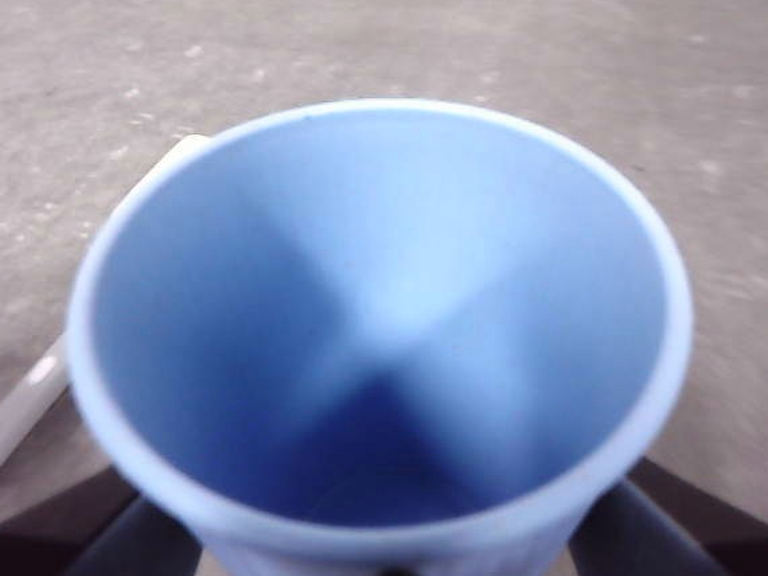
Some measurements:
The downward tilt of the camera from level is 48°.
